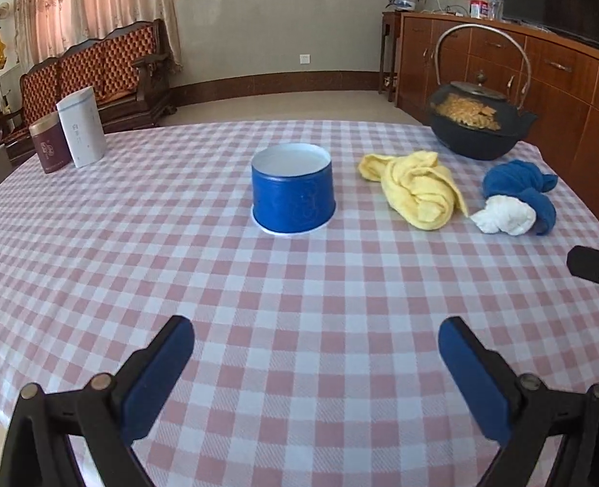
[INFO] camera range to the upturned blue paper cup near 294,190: 0.232 metres
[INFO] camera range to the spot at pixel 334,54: 2.158 metres
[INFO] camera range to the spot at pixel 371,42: 2.098 metres
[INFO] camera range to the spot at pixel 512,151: 0.385 metres
